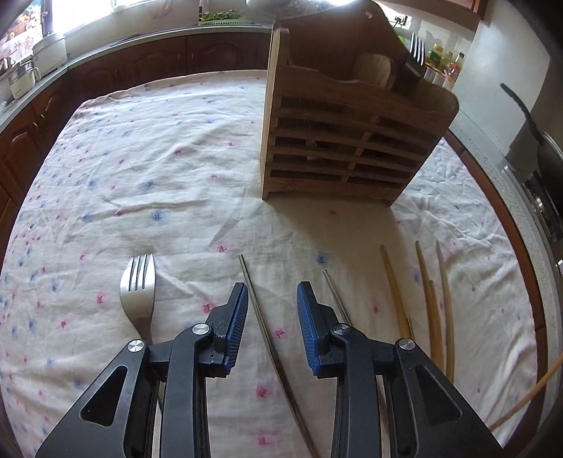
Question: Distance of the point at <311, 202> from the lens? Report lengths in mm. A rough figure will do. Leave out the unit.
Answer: 197

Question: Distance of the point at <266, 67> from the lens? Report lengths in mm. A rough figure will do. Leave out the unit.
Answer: 912

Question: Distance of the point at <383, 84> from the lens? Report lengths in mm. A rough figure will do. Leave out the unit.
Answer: 107

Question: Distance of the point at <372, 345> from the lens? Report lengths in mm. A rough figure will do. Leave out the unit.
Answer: 75

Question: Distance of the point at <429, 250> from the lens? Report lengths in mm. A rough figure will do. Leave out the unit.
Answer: 194

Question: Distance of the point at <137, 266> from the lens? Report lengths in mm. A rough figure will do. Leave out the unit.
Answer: 134

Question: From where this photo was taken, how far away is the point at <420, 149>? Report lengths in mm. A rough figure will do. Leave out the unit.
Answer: 152

